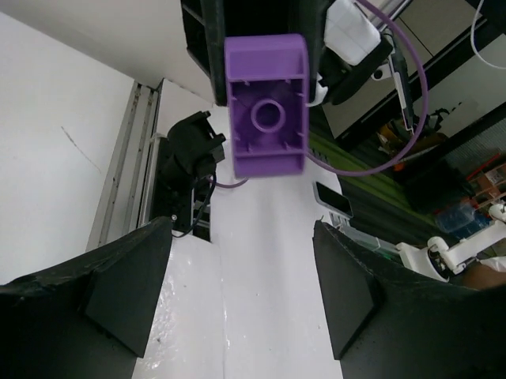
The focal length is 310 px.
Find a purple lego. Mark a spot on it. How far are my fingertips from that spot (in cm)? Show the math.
Where the fingertips would meet: pixel (240, 227), depth ≈ 14.9 cm
Purple lego: pixel (266, 66), depth ≈ 12.2 cm
Forward = object depth - fingertip depth = 12.2 - 14.9 = -2.7 cm
Right of the fingertips ≈ 1.1 cm
Down from the fingertips ≈ -6.6 cm
Distance = sqrt(forward^2 + right^2 + down^2) = sqrt((-2.7)^2 + 1.1^2 + (-6.6)^2) = 7.2 cm
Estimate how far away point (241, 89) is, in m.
0.127
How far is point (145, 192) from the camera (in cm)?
52.6
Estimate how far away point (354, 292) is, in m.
0.089
